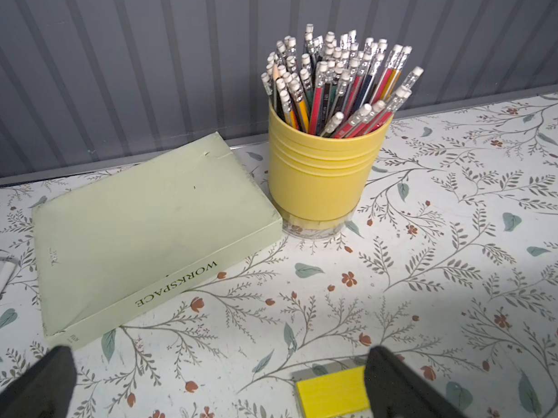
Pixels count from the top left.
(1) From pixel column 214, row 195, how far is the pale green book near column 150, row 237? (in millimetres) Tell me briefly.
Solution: 92 millimetres
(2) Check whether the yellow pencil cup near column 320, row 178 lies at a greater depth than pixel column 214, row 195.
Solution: no
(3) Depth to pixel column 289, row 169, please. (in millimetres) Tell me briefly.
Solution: I'd say 316 millimetres.
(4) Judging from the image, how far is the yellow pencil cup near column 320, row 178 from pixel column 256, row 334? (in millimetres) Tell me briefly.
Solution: They're about 162 millimetres apart.
